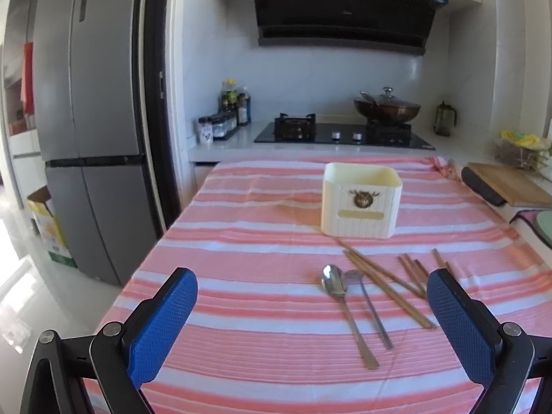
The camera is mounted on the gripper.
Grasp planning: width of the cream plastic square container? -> My estimate is 15.7 cm.
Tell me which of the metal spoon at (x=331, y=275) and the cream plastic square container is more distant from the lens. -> It's the cream plastic square container.
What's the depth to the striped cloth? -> It's 26.9 cm away.
